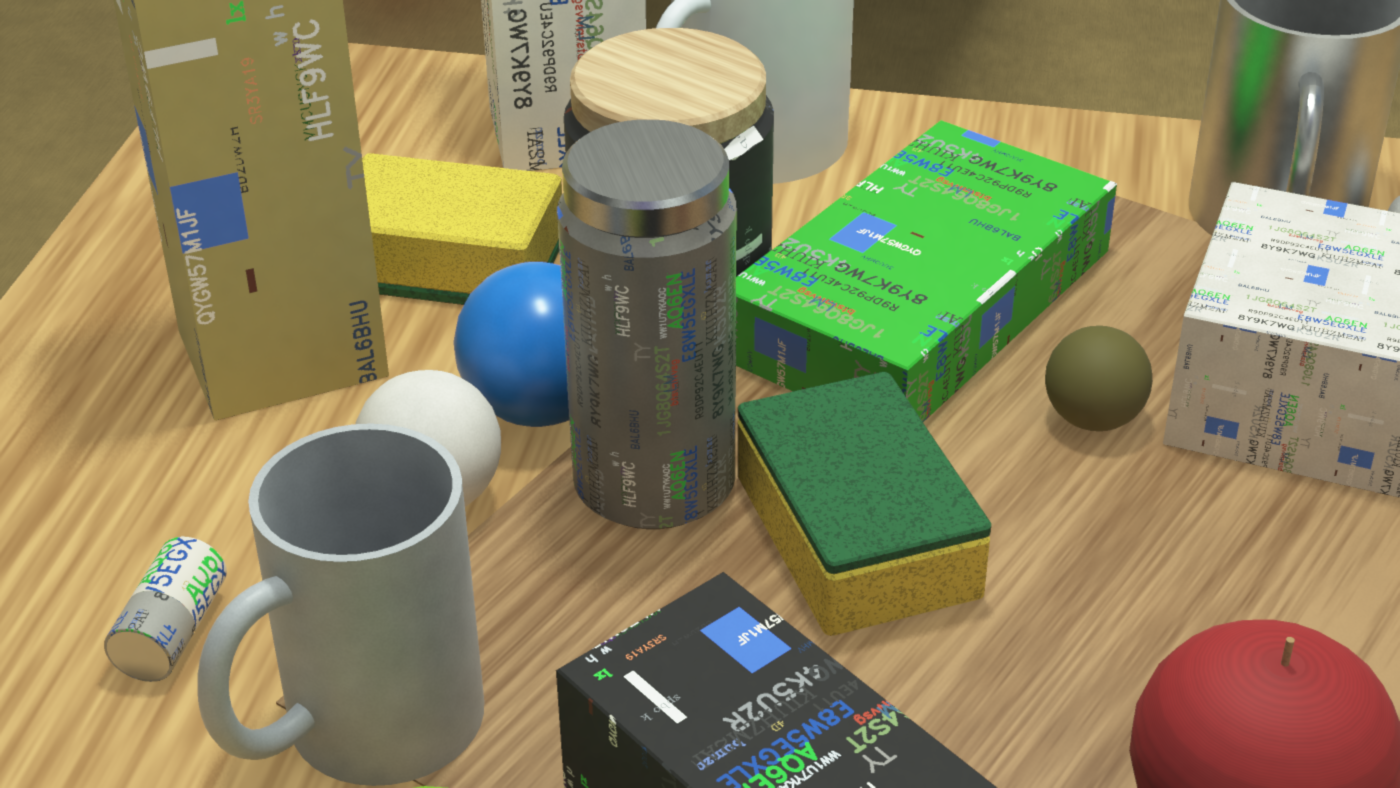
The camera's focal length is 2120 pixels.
Work out whether the spot at pixel 1311,181 or the mug at 357,615 is the more distant one. Tell me briefly.
Answer: The spot at pixel 1311,181.
Camera-to-box at 922,268 range? Answer in a sentence.
Answer: I'd say 890 mm.
Given the spot at pixel 962,419 and the spot at pixel 1389,183, return the one farther from the camera. Answer in a sentence.
Answer: The farther one is the spot at pixel 1389,183.
whats closer to the camera the spot at pixel 475,40 or the ball at 1098,378
Answer in a sentence.
Answer: It's the ball at 1098,378.
Guess how far the sponge at 455,224 is from the lens. Answer in a sentence.
Answer: It's roughly 925 mm from the lens.
depth check: the spot at pixel 953,61 beyond the spot at pixel 186,599?
Answer: Yes
